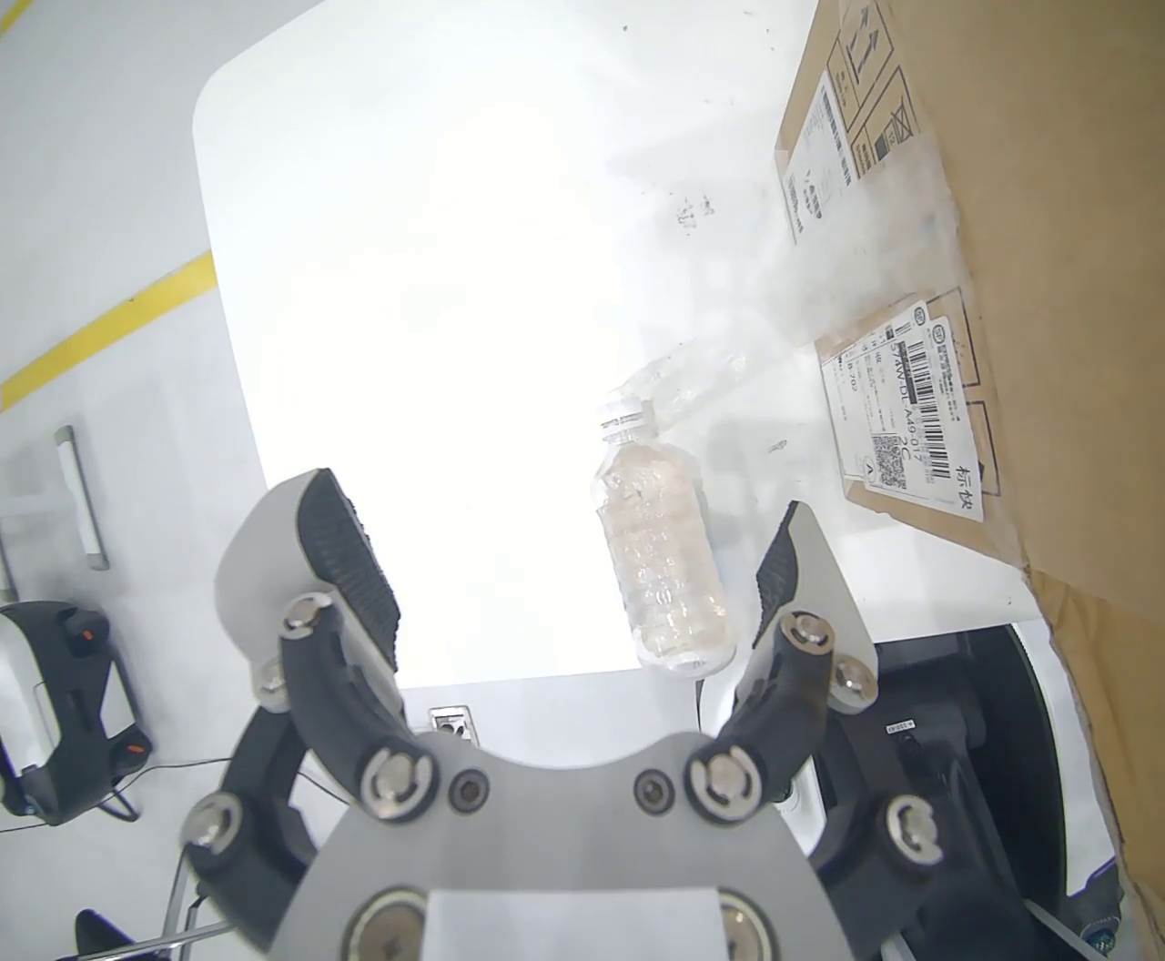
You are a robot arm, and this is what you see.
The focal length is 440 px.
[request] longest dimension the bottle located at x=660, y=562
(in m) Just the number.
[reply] 0.188
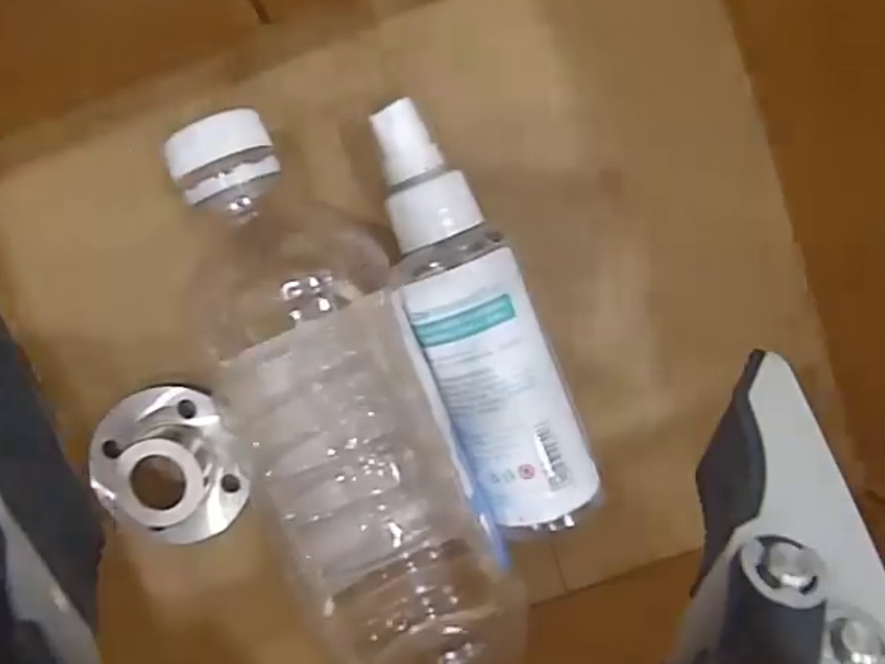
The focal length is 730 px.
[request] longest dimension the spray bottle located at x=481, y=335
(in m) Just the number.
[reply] 0.127
